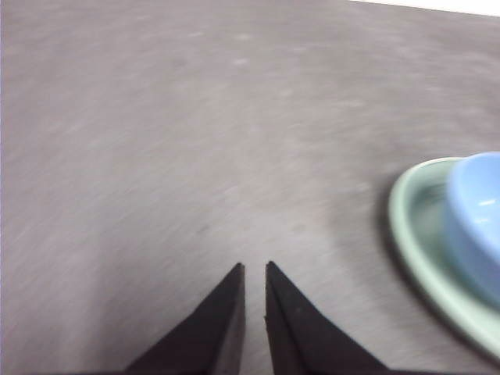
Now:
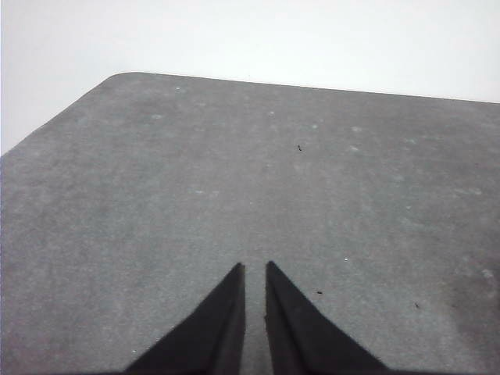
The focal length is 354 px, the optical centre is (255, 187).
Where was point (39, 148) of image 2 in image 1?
out of view
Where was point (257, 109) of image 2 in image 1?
[128, 14]
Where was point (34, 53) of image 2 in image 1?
out of view
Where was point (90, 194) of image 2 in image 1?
out of view
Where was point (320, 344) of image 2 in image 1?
on the gripper
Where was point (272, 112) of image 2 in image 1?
[146, 18]
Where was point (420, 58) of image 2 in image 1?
out of view
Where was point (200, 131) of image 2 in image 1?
[53, 46]
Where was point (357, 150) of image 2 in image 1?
[244, 64]
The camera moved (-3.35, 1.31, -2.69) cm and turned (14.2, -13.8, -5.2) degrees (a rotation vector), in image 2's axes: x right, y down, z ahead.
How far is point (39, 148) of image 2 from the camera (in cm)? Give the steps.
Match in image 1: out of view, so can't triangulate
Depth by eye ≈ 41.9 cm
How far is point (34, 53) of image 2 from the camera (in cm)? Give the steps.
Match in image 1: out of view, so can't triangulate
Depth by eye ≈ 67.9 cm
